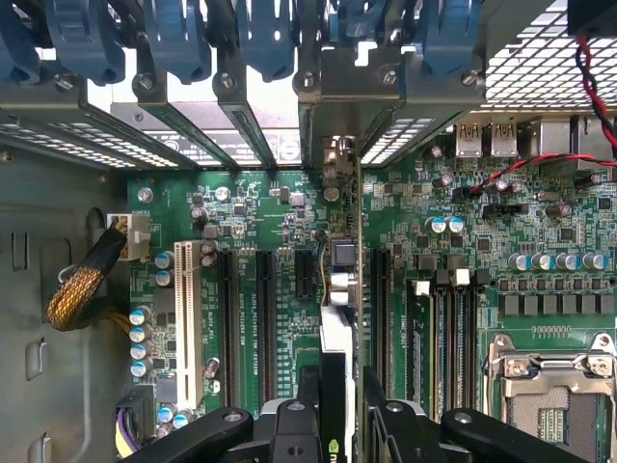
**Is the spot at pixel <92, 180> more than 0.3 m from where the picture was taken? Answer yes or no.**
no

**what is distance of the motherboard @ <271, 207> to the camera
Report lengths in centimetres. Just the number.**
20.6

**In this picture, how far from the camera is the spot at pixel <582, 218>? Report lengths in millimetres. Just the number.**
206

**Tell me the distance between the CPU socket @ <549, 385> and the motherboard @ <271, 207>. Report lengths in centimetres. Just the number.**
17.8

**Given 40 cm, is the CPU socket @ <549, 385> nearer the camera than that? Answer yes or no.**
yes

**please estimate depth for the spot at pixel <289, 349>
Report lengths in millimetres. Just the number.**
207

